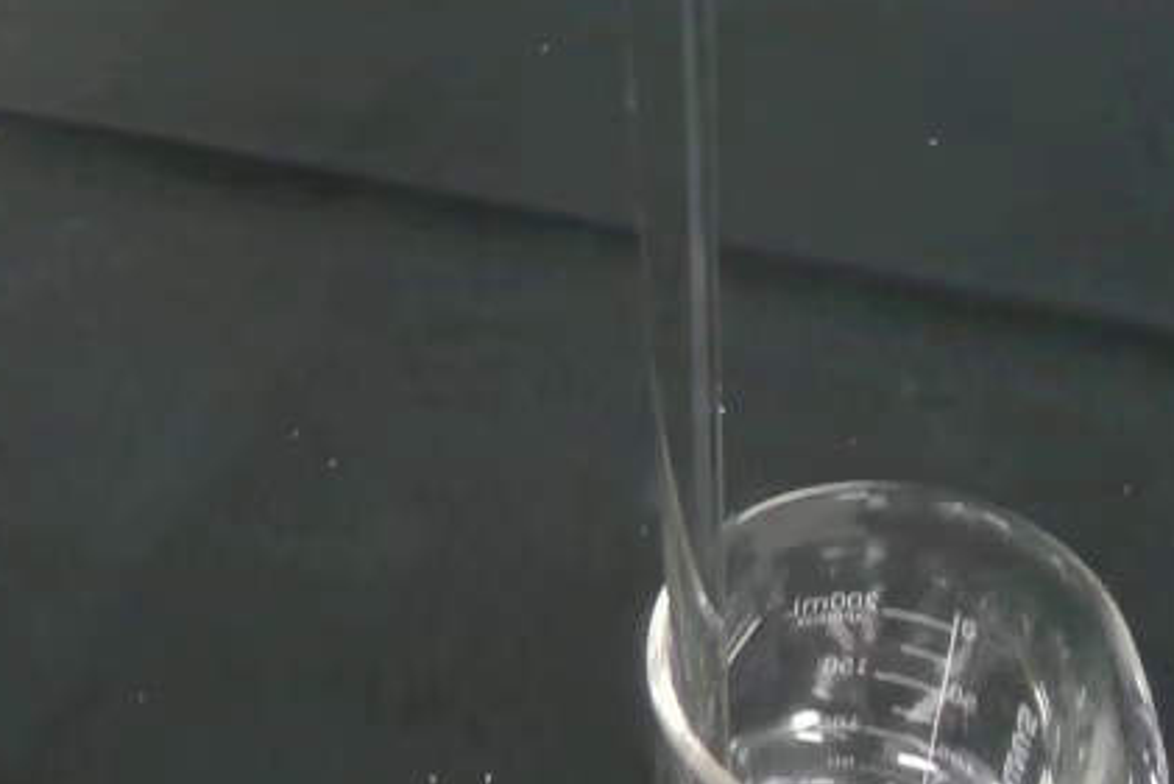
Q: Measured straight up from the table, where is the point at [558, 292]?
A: around 0 cm
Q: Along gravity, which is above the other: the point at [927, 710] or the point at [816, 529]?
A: the point at [816, 529]
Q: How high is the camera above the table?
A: around 29 cm
